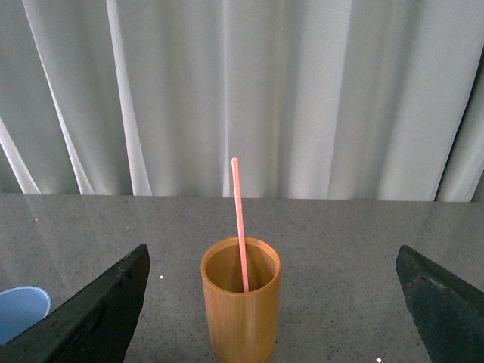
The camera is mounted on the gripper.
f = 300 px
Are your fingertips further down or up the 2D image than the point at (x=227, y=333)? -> up
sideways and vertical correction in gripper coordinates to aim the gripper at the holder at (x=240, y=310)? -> left by 10 millimetres; down by 174 millimetres
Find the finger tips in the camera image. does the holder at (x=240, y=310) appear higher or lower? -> lower
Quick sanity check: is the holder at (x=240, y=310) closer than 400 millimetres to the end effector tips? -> yes
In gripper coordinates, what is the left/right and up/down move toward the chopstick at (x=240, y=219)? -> left by 11 millimetres; down by 128 millimetres
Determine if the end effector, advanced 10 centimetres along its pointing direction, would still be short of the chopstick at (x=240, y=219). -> yes
